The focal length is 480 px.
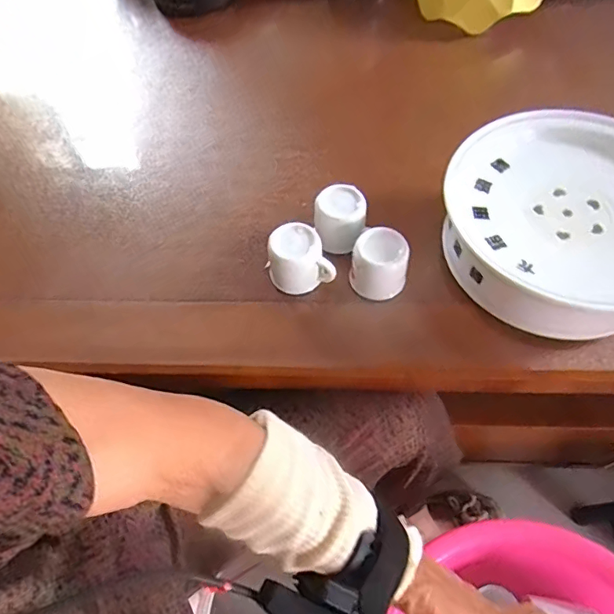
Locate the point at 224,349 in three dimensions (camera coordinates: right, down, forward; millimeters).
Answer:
(-79, 41, 461)

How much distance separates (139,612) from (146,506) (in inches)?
3.60

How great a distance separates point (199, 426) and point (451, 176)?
0.337 metres

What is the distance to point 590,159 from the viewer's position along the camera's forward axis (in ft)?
1.556

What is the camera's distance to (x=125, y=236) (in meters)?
0.532

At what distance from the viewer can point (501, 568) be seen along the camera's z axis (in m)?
0.513

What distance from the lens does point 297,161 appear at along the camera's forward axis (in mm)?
582

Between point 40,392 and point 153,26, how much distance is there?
754 mm

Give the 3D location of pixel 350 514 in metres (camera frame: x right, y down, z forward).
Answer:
(0.026, 0.124, 0.283)

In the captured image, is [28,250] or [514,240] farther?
[28,250]

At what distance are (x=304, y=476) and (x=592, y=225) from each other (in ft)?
1.145

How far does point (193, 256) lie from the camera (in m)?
0.510

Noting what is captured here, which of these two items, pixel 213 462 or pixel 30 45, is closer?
pixel 213 462

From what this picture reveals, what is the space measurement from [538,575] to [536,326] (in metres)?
0.275

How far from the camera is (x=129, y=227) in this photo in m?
0.539

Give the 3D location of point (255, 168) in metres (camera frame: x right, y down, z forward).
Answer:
(-0.062, -0.165, 0.581)

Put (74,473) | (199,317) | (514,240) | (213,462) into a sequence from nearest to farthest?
1. (74,473)
2. (213,462)
3. (514,240)
4. (199,317)

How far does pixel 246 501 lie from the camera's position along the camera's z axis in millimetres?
262

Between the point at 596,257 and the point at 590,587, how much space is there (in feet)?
1.102

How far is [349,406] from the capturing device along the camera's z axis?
0.459 m

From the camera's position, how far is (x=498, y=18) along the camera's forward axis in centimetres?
67.9

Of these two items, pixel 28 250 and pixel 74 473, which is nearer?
pixel 74 473

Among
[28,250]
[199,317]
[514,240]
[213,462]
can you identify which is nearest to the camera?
[213,462]
